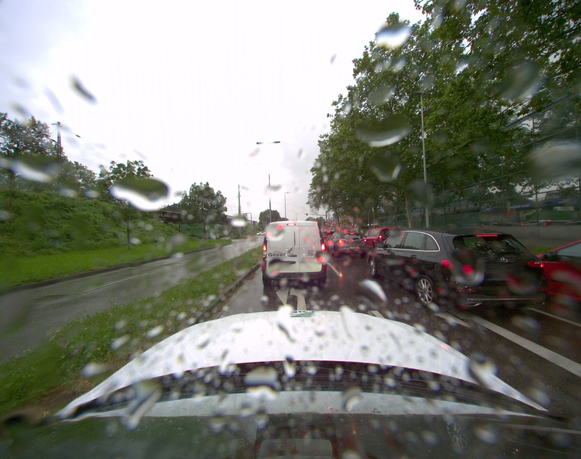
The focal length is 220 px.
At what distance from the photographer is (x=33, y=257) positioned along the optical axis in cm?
1290

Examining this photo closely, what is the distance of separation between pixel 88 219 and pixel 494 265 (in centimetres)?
3123

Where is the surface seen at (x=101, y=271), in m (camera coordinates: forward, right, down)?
(10.61, -9.41, 2.09)

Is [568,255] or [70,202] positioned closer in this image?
[568,255]

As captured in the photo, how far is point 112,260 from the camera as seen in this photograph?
12669 millimetres

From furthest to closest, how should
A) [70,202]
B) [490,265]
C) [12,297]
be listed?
[70,202]
[12,297]
[490,265]

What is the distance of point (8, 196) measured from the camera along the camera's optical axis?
18804mm

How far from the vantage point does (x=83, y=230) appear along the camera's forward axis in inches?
774

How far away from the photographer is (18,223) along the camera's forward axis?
15.7m

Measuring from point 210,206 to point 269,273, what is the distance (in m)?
28.8

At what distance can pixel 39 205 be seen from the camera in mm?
19455

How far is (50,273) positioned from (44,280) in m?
0.99

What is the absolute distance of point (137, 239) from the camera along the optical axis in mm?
23551

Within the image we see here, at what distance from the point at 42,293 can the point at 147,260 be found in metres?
5.52

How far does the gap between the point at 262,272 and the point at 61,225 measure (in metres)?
23.5

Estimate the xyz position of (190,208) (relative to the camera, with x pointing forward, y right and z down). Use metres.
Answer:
(31.00, -14.77, -2.70)

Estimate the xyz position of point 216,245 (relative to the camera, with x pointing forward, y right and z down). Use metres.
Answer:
(26.48, -9.46, 2.04)

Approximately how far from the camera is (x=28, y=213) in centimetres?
1825

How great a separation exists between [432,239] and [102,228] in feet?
92.4

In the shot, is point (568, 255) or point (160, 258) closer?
point (568, 255)

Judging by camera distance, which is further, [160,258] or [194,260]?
[160,258]

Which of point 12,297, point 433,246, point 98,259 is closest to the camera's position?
point 433,246

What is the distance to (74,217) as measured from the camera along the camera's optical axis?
68.4 feet
